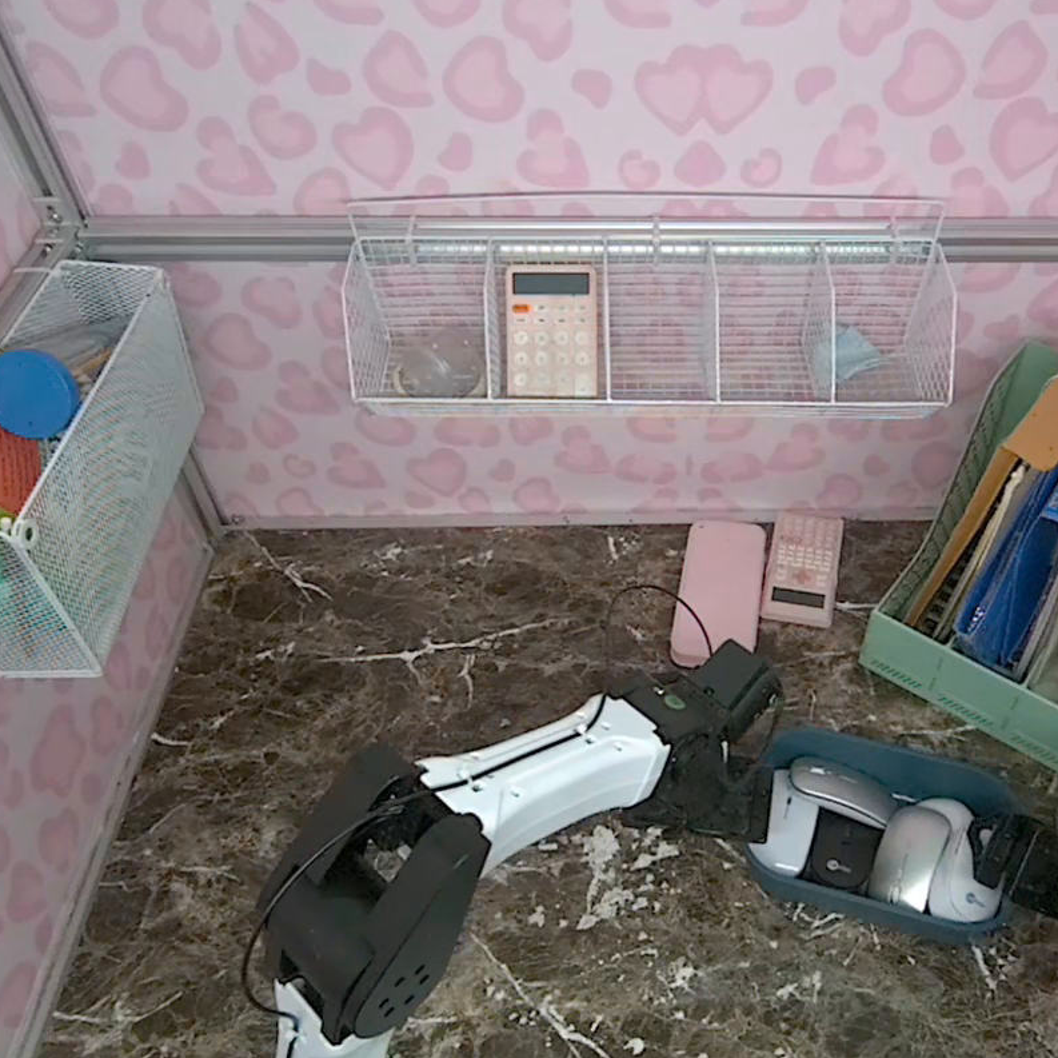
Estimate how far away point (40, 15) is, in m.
0.83
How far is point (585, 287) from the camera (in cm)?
95.3
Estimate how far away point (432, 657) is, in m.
1.10
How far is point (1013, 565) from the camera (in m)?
0.96
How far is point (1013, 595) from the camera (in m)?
1.00
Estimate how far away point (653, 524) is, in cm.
123.1
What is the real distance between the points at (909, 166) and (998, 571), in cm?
39.3
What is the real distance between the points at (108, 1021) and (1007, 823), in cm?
77.7
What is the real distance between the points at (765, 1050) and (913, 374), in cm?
66.1
